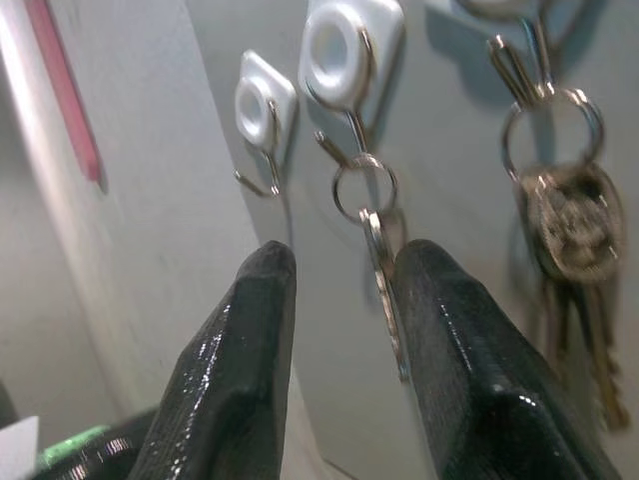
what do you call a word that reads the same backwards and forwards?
a palindrome
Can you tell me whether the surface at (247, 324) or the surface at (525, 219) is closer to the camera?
surface at (247, 324)
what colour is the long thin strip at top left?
pinkish red
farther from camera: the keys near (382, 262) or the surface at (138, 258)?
surface at (138, 258)
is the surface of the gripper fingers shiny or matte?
shiny, with glossy highlights
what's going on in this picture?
A gripper with two dark fingers is reaching toward a key hanging from a hook on a grey surface, with an empty hook to the left and more keys on the right.
